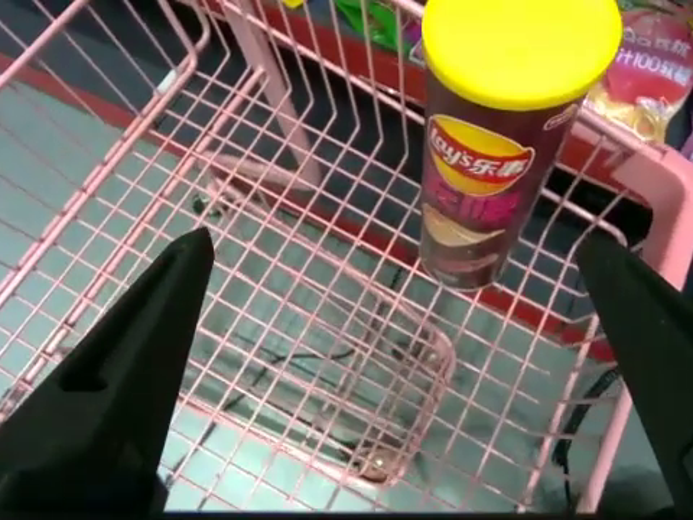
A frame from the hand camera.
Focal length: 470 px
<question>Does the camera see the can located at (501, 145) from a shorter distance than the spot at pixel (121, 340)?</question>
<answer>No</answer>
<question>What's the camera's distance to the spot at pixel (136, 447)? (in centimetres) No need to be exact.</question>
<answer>Around 8 cm.</answer>
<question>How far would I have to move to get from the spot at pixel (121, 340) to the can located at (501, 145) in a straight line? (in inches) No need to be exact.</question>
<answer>Estimated: 6 in.</answer>
